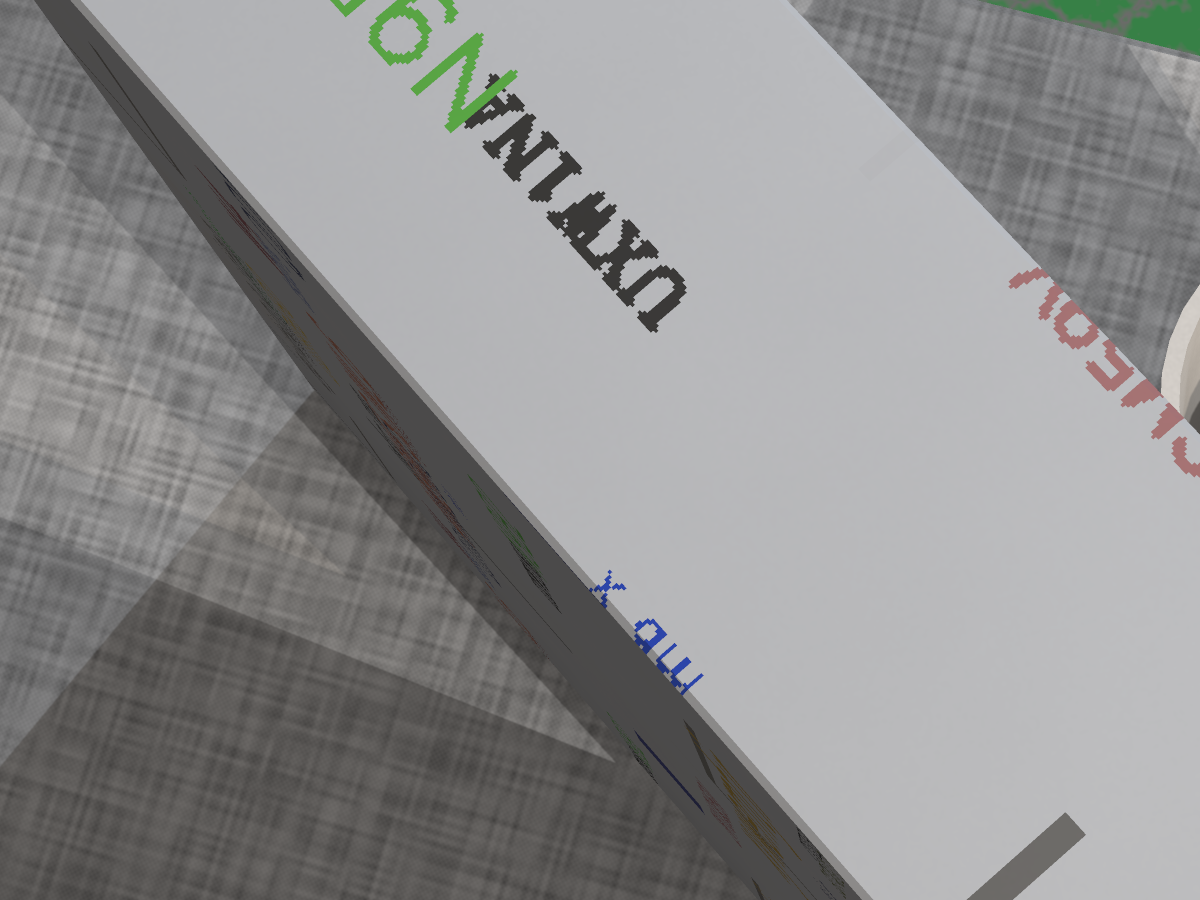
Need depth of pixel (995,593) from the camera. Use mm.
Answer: Approx. 321 millimetres
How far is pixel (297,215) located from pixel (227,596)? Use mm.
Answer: Approx. 290 millimetres
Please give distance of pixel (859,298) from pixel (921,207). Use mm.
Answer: Approx. 12 millimetres
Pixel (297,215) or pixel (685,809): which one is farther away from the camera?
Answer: Pixel (685,809)
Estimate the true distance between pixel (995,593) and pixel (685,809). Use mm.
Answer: Approx. 256 millimetres
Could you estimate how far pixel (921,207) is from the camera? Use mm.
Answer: Approx. 331 millimetres
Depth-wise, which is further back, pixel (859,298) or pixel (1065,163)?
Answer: Pixel (1065,163)
